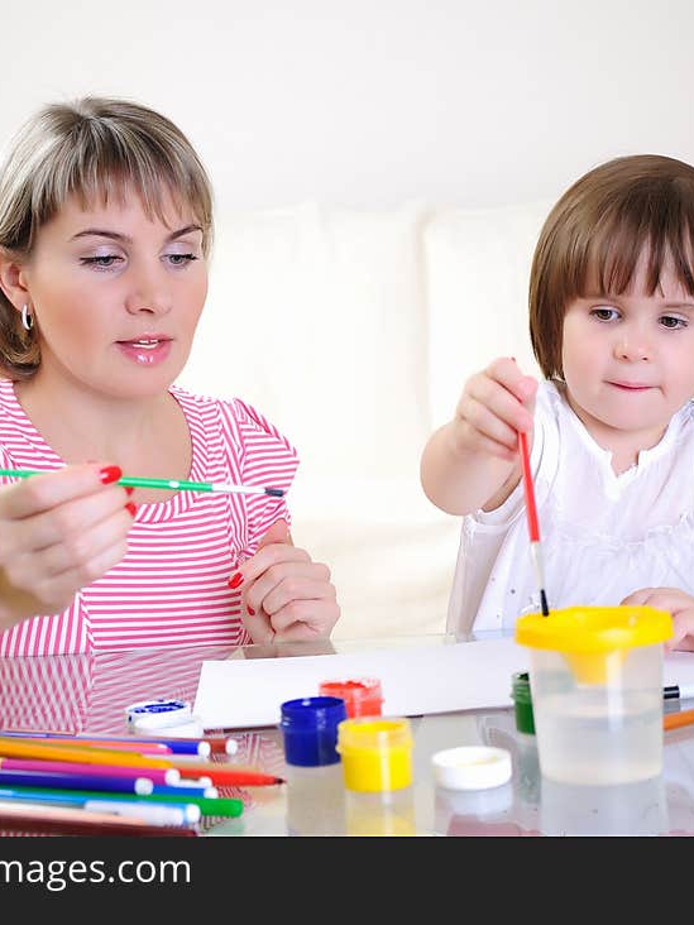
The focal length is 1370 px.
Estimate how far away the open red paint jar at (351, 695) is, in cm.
83.5
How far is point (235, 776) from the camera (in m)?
0.695
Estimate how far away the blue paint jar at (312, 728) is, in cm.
74.2
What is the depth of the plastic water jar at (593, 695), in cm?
67.7
